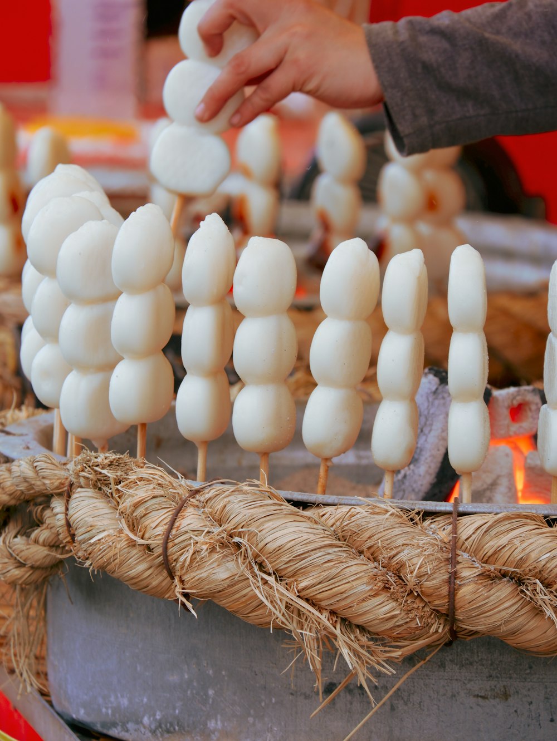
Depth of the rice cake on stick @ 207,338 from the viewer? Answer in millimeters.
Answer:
1030 mm.
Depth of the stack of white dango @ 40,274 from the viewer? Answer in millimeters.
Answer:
1135 mm.
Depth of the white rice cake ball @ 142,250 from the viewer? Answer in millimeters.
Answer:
1014 mm.
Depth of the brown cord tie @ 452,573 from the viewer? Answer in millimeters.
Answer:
943 mm.
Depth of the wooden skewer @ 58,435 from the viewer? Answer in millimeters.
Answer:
1160 mm.
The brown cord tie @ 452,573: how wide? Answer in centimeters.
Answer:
0.4 cm.
